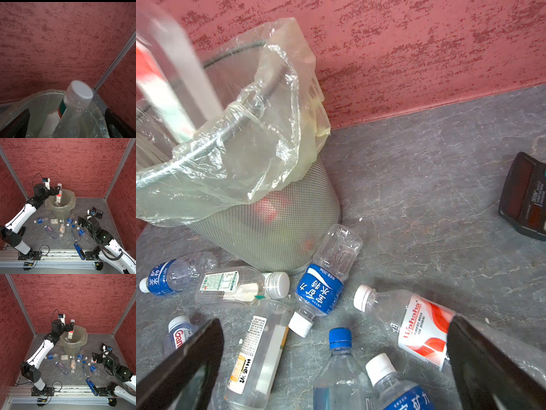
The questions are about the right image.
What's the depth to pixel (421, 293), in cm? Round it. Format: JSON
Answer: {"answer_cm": 35}
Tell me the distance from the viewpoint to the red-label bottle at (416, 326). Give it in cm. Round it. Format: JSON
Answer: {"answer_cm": 27}
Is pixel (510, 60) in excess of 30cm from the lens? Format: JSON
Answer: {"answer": true}
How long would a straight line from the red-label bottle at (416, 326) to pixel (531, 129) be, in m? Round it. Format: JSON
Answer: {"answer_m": 0.41}
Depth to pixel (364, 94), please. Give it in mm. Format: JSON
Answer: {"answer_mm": 573}
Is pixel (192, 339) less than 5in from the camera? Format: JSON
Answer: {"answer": true}
